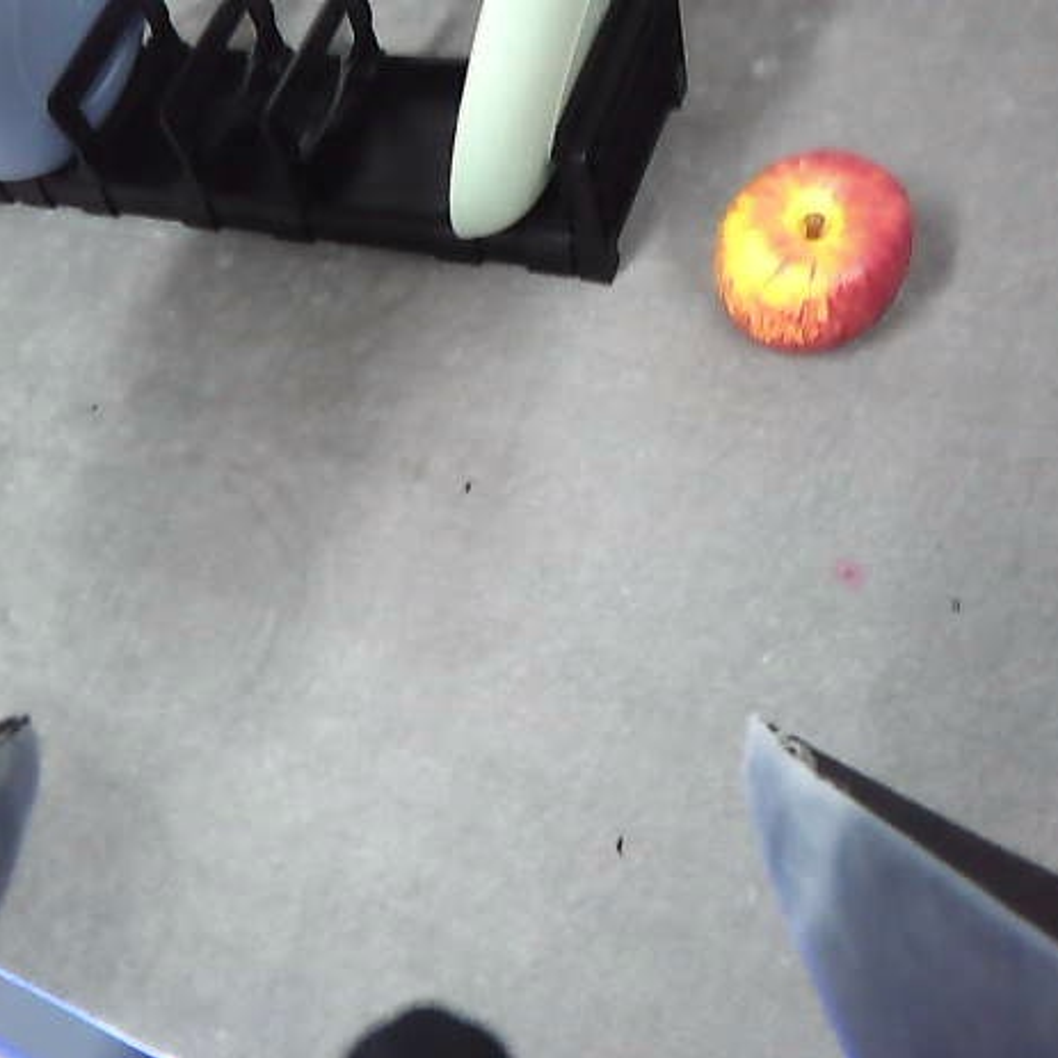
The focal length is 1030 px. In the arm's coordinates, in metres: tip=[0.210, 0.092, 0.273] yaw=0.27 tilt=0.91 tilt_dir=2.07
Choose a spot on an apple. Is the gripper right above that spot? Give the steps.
Apple: at (812, 247)
Spot straight below the gripper: (623, 975)
Error right in the picture ≈ 0.099 m
Error up in the picture ≈ 0.238 m
Picture right, in the arm's axes = (cos(yaw), sin(yaw)) = (cos(0.27), sin(0.27)) = (0.964, 0.267)
Picture up, in the arm's axes = (-sin(yaw), cos(yaw)) = (-0.267, 0.964)
Move = error right * picture right + error up * picture up = 0.099 * (0.964, 0.267) + 0.238 * (-0.267, 0.964) = (0.032, 0.256) m
Goal = tip + move = (0.210, 0.092) + (0.032, 0.256) = (0.242, 0.348) m
Distance to move = sqrt(0.032^2 + 0.256^2) = 0.258 m
Lined up (within 0.02 m)? 0.258 >= 0.02, so no
